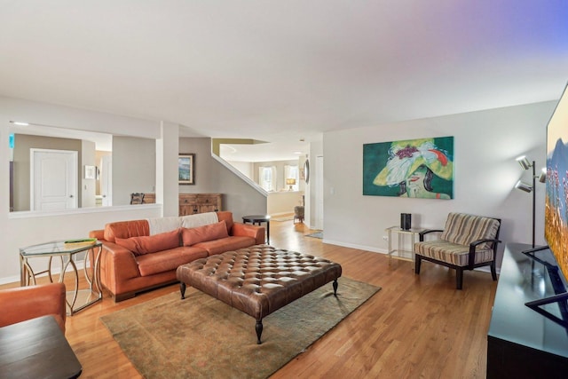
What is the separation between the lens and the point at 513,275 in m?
2.08

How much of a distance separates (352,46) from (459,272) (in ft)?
9.58

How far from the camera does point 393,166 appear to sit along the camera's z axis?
4793 millimetres

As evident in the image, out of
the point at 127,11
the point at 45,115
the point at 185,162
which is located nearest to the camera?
the point at 127,11

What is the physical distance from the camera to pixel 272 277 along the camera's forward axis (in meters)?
2.58

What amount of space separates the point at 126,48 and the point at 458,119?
4351 millimetres

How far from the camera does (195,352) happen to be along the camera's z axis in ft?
6.86

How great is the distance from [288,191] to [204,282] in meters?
8.61

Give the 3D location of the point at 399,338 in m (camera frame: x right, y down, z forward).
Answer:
(0.98, 1.26, 2.31)

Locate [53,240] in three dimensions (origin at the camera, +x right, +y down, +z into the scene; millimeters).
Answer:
(-3338, 733, 3965)

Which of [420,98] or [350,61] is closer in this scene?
[350,61]

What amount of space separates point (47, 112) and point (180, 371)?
3.95 m

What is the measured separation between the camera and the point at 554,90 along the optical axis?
9.93 ft

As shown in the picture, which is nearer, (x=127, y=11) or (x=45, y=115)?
(x=127, y=11)

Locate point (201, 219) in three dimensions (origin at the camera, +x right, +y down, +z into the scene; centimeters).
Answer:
(-128, 47, 428)

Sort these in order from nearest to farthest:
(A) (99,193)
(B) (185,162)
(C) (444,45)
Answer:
(C) (444,45) < (B) (185,162) < (A) (99,193)

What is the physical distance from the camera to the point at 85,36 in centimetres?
198

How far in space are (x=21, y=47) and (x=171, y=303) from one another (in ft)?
8.53

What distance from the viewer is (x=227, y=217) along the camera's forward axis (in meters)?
4.70

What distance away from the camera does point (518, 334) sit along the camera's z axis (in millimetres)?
1237

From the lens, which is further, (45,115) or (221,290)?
(45,115)

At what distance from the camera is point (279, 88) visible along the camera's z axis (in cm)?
305

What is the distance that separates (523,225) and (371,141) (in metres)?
2.54
